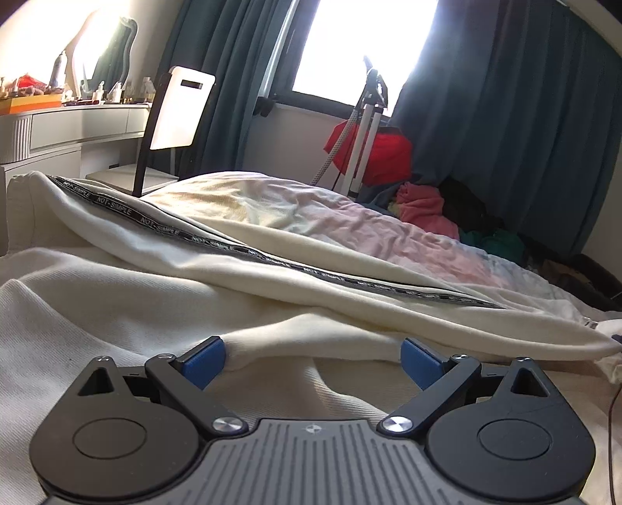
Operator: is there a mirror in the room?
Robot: yes, there is
Operator: Okay, the surface at x=249, y=485 versus the surface at x=434, y=215: which one's closer to the camera?
Robot: the surface at x=249, y=485
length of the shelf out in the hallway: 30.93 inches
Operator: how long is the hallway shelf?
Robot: 30.93 inches
Operator: Less than 71 cm between the lens and the chair at x=175, y=117?
Robot: no
Operator: what is distance of the dark curtains at x=505, y=117 to the camera
[centimeters]
Robot: 122.4 cm
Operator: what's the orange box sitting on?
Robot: the white vanity table
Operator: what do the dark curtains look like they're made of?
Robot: they look like they're made of fabric.
